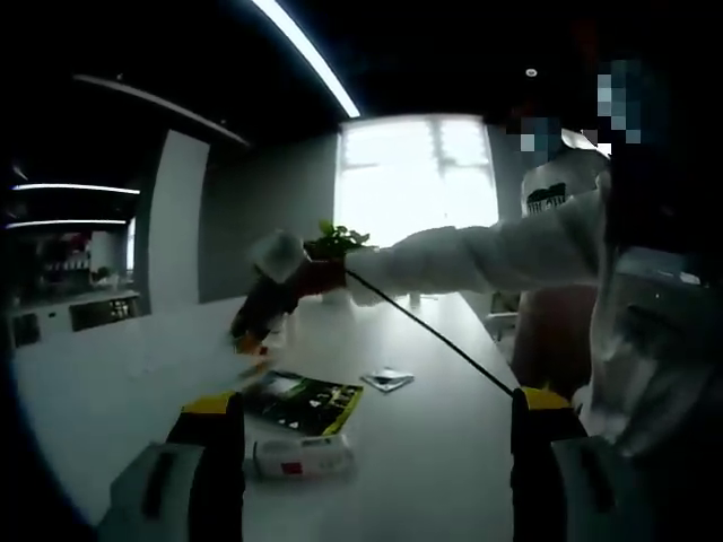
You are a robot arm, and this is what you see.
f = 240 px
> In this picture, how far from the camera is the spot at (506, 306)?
206.3 centimeters
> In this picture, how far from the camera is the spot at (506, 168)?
213.5 centimeters
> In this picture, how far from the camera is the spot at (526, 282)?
27.0 centimeters
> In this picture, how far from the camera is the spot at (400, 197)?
249.7 centimeters
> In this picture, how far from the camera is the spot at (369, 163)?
255.2 centimeters
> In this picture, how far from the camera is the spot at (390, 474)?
15.8 centimeters
